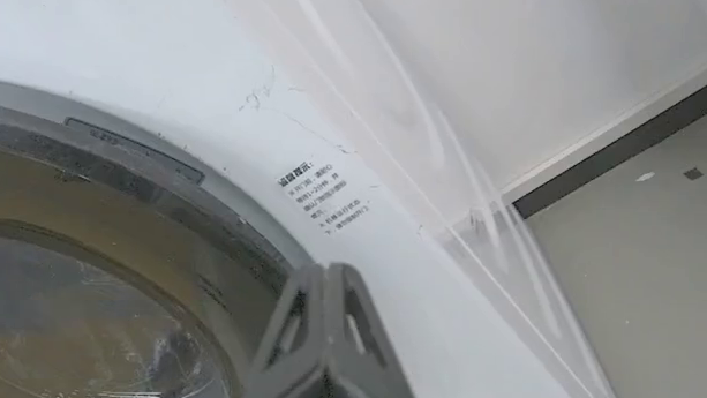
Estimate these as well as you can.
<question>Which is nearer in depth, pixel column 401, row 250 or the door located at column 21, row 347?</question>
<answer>Pixel column 401, row 250</answer>
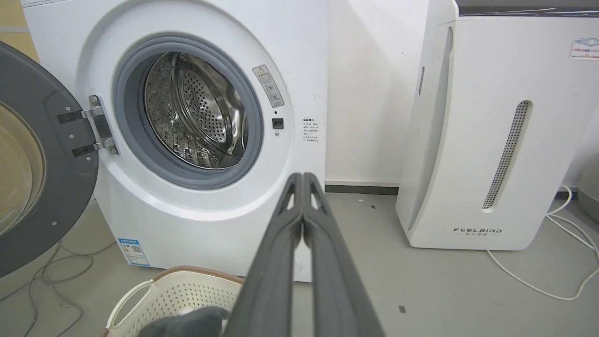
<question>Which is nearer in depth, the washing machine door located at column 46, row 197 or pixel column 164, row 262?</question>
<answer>The washing machine door located at column 46, row 197</answer>
